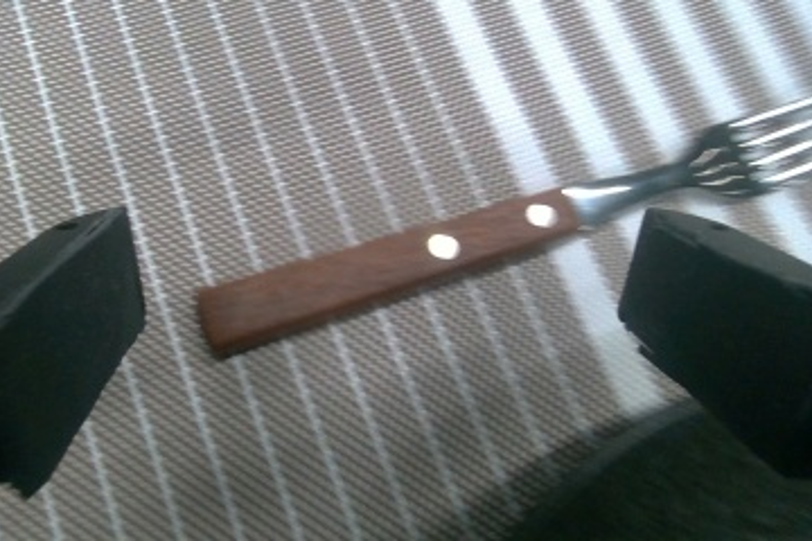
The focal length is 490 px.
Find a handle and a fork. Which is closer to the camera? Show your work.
Handle: at (260, 307), depth ≈ 11.5 cm
Fork: at (761, 152), depth ≈ 14.6 cm
Depths: 11.5 < 14.6
Closer to the camera: handle
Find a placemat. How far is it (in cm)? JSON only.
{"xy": [289, 129], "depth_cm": 13.2}
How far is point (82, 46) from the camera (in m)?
0.130
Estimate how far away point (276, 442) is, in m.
0.116
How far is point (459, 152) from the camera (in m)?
0.136
